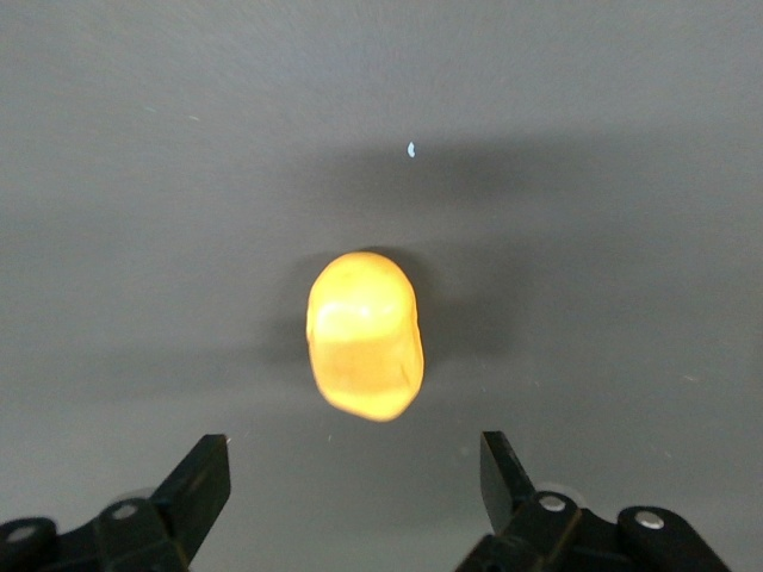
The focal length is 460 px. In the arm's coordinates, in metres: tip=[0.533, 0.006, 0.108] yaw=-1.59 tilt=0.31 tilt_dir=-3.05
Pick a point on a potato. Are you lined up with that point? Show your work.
Potato: at (364, 335)
Going straight down, the gripper lands at: (358, 384)
Error right in the image ≈ 0.004 m
Error up in the image ≈ 0.024 m
Image right, in the arm's axes = (cos(yaw), sin(yaw)) = (cos(-1.59), sin(-1.59)) = (-0.019, -1.000)
Image up, in the arm's axes = (-sin(yaw), cos(yaw)) = (1.000, -0.019)
Move = error right × image right + error up × image up = 0.004 × (-0.019, -1.000) + 0.024 × (1.000, -0.019) = (0.024, -0.004) m
New position = tip + move = (0.533, 0.006) + (0.024, -0.004) = (0.557, 0.002) m
Length of the move = √(0.024² + (-0.004)²) = 0.024 m
Lined up (within 0.02 m)? 0.024 ≥ 0.02, so no
